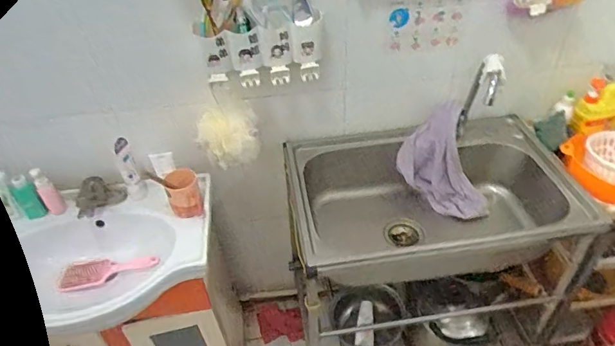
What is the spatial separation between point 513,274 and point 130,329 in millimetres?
1087

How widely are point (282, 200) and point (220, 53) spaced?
518 mm

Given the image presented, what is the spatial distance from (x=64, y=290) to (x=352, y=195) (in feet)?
2.63

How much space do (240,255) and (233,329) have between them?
25.2cm

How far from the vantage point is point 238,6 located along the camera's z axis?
3.094ft

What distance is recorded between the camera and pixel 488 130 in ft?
4.17

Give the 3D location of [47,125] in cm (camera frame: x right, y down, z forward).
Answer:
(-64.8, -12.0, 110.6)

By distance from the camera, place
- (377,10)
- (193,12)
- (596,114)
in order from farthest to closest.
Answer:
(596,114) → (377,10) → (193,12)

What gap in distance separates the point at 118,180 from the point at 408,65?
2.693ft

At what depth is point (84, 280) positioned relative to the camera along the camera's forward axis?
1.11 metres

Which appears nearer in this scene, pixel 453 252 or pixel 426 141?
pixel 453 252

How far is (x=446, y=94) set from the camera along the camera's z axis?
3.980 feet

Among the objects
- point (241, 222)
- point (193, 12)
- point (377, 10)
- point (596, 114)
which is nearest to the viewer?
point (193, 12)

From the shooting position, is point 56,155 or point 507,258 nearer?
point 507,258

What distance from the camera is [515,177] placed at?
124.9 cm

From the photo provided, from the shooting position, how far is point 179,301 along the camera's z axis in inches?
44.82

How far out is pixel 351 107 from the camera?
1222 millimetres

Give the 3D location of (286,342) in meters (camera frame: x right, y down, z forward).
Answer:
(-0.073, 0.591, 1.546)

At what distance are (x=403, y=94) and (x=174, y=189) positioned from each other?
65.6 centimetres

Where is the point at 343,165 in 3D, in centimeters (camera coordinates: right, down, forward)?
(10.2, -2.1, 127.1)

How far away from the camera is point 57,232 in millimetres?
1140

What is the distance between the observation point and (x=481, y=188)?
50.69 inches

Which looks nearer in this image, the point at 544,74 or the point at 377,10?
the point at 377,10
